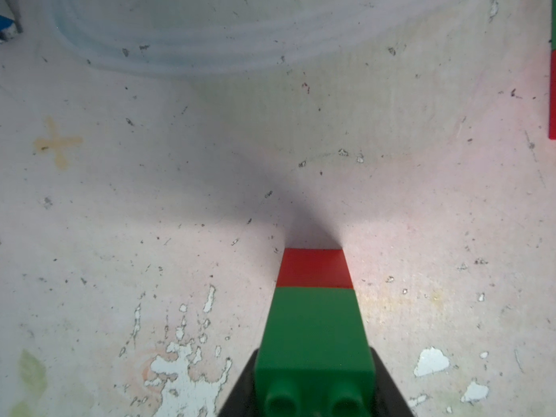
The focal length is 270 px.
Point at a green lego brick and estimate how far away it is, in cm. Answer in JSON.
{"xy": [315, 336], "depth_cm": 7.8}
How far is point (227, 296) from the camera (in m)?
0.149
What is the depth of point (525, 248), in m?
0.142
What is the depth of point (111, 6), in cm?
11.9
